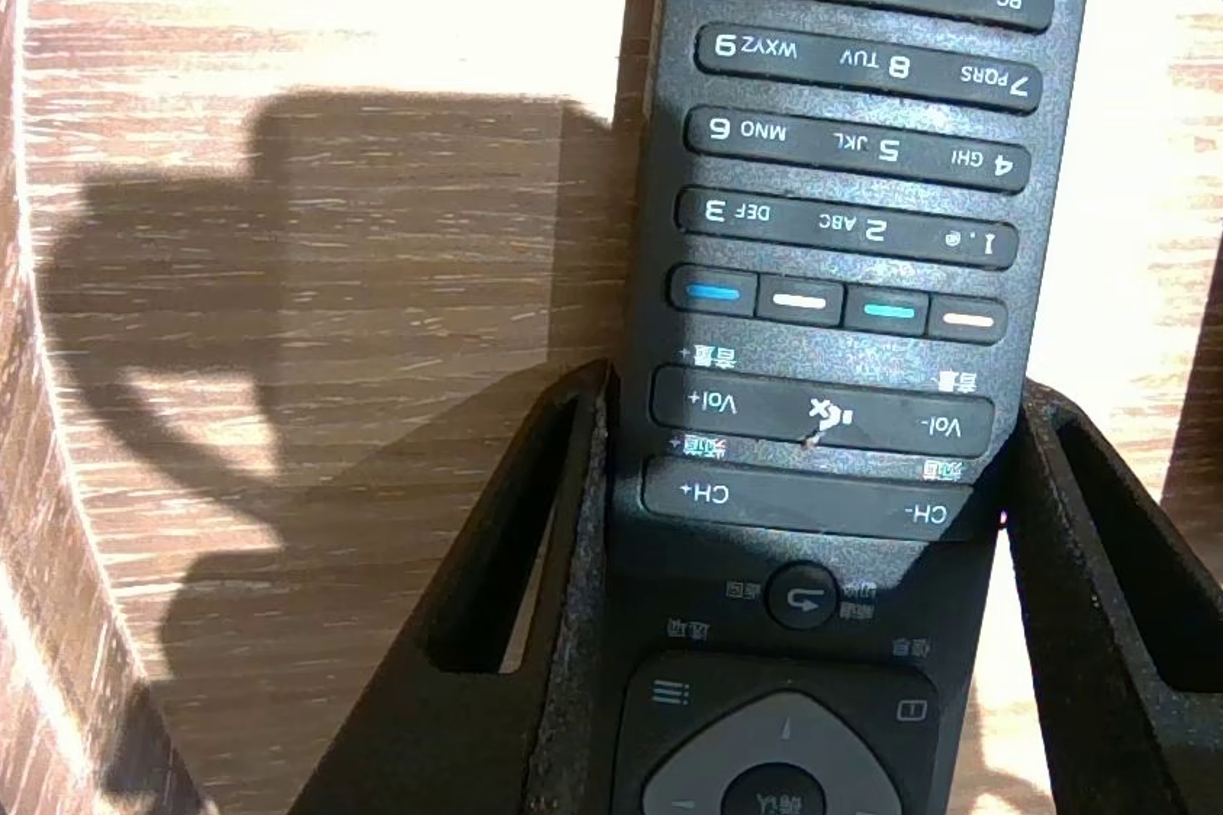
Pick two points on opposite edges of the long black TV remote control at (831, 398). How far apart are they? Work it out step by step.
Real size ≈ 4.1 cm
Edges: (621, 374), (1014, 420)
Size in the image = √((1014 − 621)² + (420 − 374)²) = 396 px
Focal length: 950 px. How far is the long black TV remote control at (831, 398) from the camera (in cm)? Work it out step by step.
Distance = focal length × real size / size in the image = 950 × 4.1 / 396 = 9.8 cm
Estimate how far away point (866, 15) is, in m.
0.09
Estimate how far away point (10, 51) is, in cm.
11.8
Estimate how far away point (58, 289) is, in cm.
12.5
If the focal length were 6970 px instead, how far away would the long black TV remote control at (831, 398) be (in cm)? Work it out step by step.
Distance = focal length × real size / size in the image = 6970 × 4.1 / 396 = 72.2 cm
